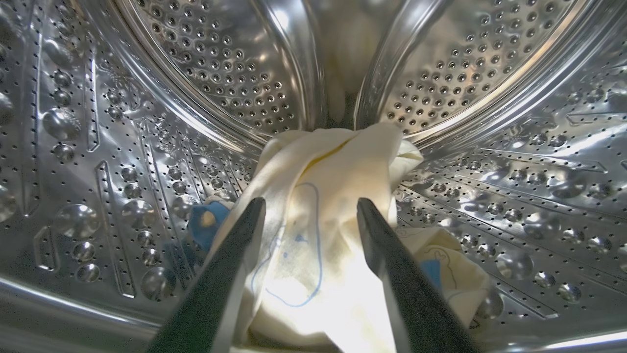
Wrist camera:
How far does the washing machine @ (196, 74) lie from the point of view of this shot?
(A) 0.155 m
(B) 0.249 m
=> B
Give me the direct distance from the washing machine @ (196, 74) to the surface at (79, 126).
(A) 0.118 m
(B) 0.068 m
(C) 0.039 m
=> A
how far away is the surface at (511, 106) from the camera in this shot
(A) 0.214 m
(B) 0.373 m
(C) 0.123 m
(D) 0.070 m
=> A
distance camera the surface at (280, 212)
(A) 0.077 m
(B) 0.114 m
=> B
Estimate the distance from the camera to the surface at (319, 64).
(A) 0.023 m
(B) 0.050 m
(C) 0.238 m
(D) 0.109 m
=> C
